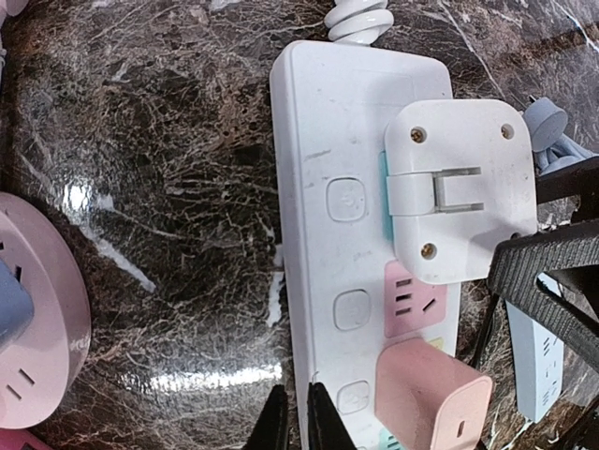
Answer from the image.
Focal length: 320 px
Q1. If this image loads line by line from the top down, which of the white plug adapter @ [460, 180] or the long white power strip @ [338, 94] appears on screen first?
1: the white plug adapter 2: the long white power strip
A1. 2

Q2. If a laser pointer held at the long white power strip @ [338, 94] put its dot on the white plug adapter @ [460, 180], in which direction across the image was it shining, right or left?
1: right 2: left
A2. 1

Q3. If the long white power strip @ [338, 94] slides right in the image, does the sideways gap between it and the white plug adapter @ [460, 180] get smaller?
1: no 2: yes
A3. 2

